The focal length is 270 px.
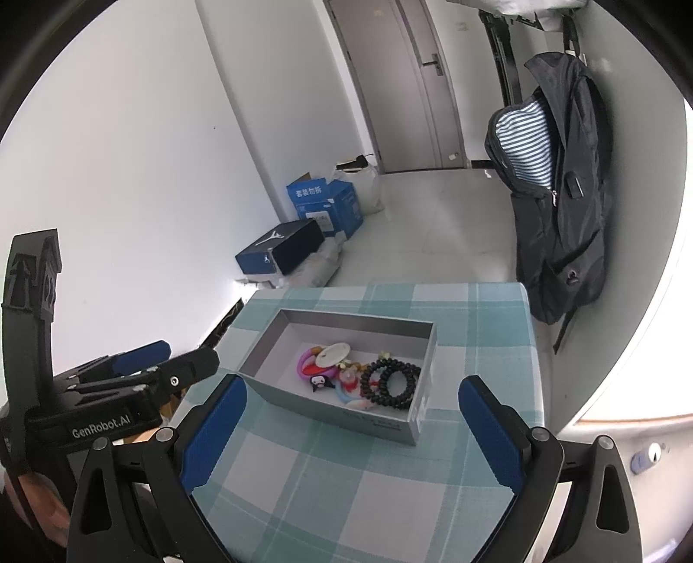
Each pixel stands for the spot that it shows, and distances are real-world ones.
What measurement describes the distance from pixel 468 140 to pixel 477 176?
1.185ft

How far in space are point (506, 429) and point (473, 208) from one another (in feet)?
5.292

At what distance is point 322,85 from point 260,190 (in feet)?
3.814

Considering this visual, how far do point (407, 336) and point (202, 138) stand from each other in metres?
1.201

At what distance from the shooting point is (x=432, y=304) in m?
0.332

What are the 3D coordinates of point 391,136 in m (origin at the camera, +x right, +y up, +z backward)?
(0.343, 1.497, -2.091)

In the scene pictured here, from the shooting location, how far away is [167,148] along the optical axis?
0.745m

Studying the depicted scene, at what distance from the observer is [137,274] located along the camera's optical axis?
742mm

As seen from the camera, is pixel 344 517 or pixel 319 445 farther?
pixel 319 445

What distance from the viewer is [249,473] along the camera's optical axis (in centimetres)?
22.2

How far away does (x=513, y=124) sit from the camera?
263mm

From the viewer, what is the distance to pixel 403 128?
6.567 feet

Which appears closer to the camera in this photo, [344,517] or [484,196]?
[344,517]

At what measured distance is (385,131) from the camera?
2.079 metres

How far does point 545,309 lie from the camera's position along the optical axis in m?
0.397

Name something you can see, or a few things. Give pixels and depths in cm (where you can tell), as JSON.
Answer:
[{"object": "black bead bracelet", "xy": [392, 381]}, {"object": "small penguin charm", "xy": [319, 382], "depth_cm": 27.1}]

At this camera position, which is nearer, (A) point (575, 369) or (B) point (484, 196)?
(A) point (575, 369)

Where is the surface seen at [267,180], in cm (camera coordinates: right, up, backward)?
(-46.4, 64.2, -128.0)
